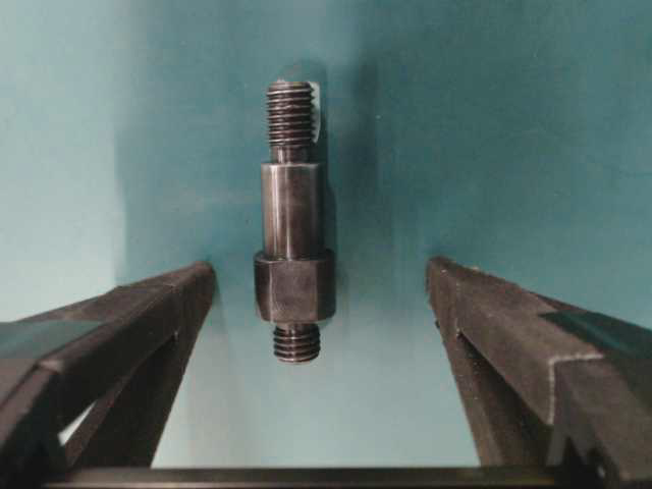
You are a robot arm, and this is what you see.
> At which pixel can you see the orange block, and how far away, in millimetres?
I can't spot any orange block.
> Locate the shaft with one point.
(291, 227)
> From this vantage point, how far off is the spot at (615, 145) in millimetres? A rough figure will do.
Roughly 163 mm.
